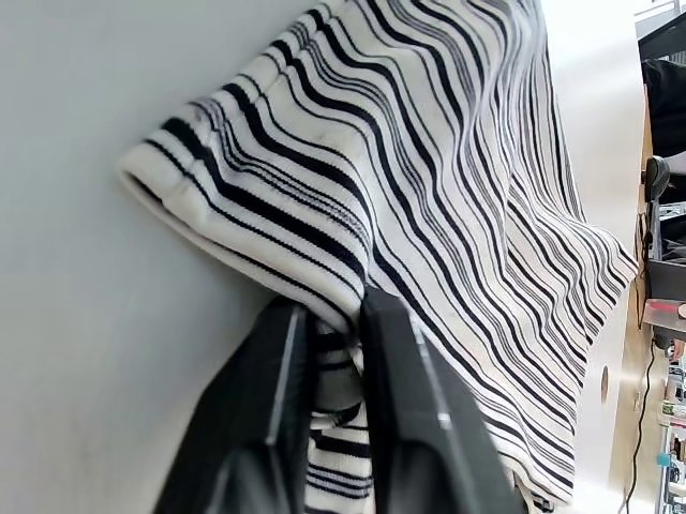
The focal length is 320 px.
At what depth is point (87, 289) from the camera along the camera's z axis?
2.81 inches

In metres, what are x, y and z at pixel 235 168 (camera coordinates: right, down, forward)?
(-0.026, -0.027, 0.080)

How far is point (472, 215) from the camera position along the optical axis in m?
0.147

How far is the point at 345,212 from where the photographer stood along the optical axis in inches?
3.32

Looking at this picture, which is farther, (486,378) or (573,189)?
(573,189)

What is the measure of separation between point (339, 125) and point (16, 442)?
0.343 feet

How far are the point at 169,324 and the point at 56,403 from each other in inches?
1.06

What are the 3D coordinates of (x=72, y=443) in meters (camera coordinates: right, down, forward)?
(-0.059, 0.037, 0.071)

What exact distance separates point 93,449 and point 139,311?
3.2cm

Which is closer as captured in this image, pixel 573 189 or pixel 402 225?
pixel 402 225

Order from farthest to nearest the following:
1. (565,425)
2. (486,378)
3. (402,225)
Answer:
(565,425) → (486,378) → (402,225)

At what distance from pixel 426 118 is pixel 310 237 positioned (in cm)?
6.6

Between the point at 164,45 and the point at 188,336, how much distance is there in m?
0.068

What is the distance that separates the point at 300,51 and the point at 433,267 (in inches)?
3.44

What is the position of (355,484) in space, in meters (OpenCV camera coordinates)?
(0.004, 0.058, 0.091)

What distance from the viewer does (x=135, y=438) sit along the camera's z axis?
0.254ft

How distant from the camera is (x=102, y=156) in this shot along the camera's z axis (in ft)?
0.233

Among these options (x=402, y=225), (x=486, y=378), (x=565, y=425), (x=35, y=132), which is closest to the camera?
(x=35, y=132)

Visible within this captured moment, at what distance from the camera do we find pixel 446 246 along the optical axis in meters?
0.137

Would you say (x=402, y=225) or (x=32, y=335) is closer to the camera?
(x=32, y=335)

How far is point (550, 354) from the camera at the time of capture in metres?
0.210

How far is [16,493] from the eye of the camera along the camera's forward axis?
6.4cm

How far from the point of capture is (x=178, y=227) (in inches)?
3.00
